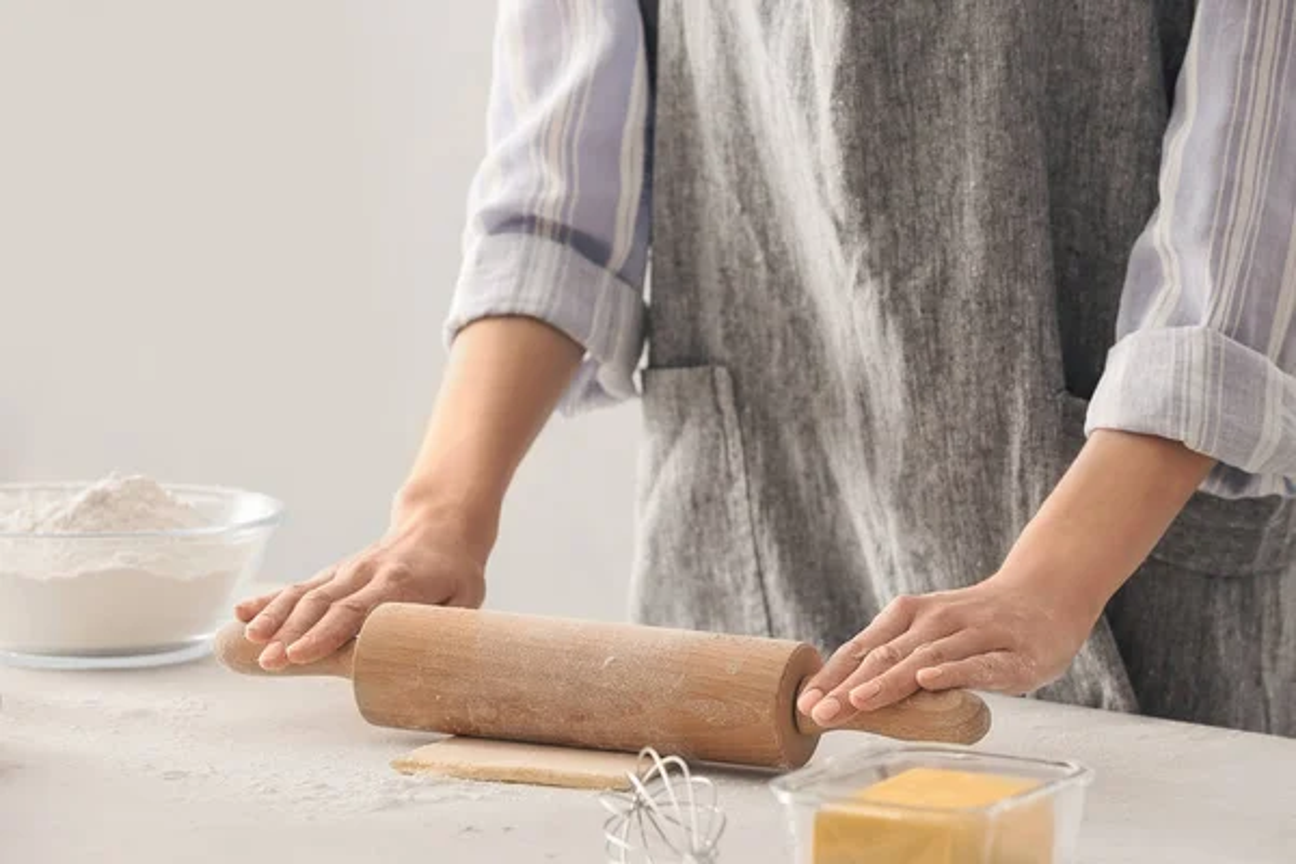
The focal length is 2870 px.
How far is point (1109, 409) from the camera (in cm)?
162.1
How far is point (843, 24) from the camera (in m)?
1.752
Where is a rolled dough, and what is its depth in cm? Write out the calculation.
Pixel: (521, 763)
Edges: (394, 761), (633, 770)
Size in pixels = √((633 - 394)² + (770 - 761)²) = 239 px
Real size ≈ 12.4 cm
Depth = focal length × real size / size in pixels = 2870 × 12.4 / 239 = 148.9 cm
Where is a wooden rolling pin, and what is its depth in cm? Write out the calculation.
Pixel: (599, 687)
Edges: (217, 649), (988, 726)
Size in pixels = √((988 - 217)² + (726 - 649)²) = 775 px
Real size ≈ 40.9 cm
Depth = focal length × real size / size in pixels = 2870 × 40.9 / 775 = 151.5 cm
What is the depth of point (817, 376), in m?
1.856
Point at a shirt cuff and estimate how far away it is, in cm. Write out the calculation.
Pixel: (558, 307)
Edges: (469, 251), (638, 363)
Size in pixels = √((638 - 469)² + (363 - 251)²) = 203 px
Real size ≈ 13.2 cm
Depth = focal length × real size / size in pixels = 2870 × 13.2 / 203 = 186.6 cm
